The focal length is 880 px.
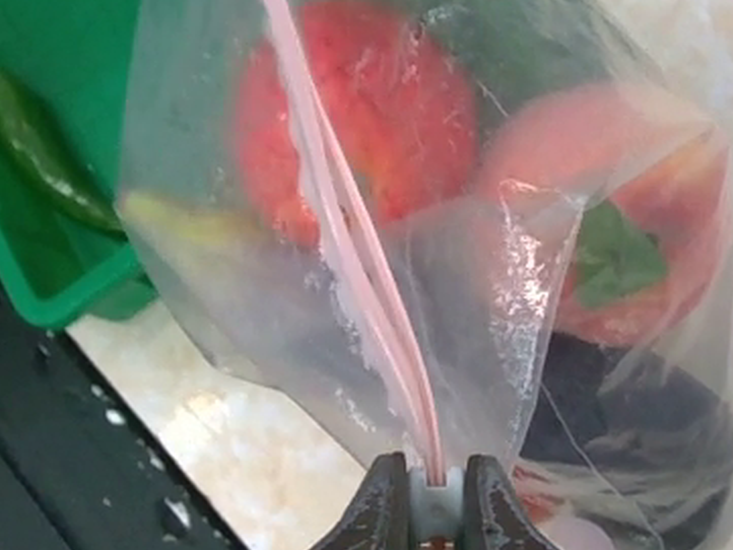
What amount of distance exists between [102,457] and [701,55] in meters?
0.359

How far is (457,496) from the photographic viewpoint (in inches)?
4.64

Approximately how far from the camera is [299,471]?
42.2cm

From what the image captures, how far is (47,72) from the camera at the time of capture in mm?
536

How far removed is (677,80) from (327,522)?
10.66 inches

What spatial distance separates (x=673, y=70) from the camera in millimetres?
422

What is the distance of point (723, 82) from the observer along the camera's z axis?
0.413 metres

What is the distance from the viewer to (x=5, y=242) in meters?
0.438

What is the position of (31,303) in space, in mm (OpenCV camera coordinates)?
(-152, 14, 422)

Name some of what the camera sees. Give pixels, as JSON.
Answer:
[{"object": "strawberry", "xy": [616, 197]}, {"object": "dark eggplant", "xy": [646, 443]}]

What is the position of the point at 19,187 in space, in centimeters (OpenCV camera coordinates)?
(-17.8, -4.4, 48.4)

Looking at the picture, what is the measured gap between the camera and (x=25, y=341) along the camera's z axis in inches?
19.30

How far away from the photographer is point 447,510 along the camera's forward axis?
11.3cm
